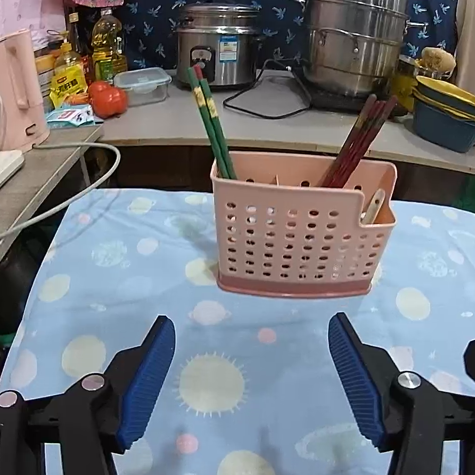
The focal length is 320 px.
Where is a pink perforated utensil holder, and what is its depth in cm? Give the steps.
Location: (290, 237)
Edges: (216, 221), (392, 229)
Size in the image = √((392 − 216)² + (229 − 221)²) = 176 px
Physical size ≈ 17.7 cm
Depth = focal length × physical size / size in the image = 320 × 17.7 / 176 = 32.2 cm
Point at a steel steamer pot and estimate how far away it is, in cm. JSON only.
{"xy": [356, 19], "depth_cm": 60.2}
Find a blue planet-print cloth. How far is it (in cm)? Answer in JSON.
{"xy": [253, 469], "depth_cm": 21.4}
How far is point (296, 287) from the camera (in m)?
0.35
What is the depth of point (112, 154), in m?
0.76
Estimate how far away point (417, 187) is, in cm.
80.3
